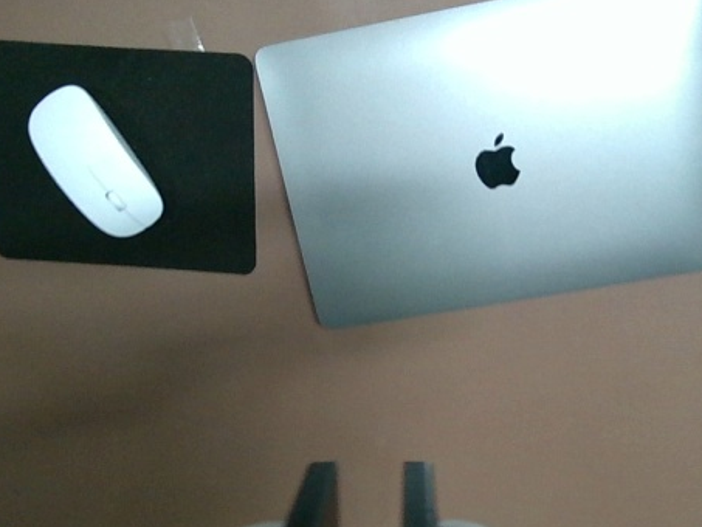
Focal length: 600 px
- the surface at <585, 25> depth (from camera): 39.1 cm
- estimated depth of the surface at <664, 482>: 47.9 cm
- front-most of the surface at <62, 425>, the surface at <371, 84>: The surface at <371, 84>
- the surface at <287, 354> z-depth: 49.0 cm
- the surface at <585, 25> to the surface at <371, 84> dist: 15.0 cm
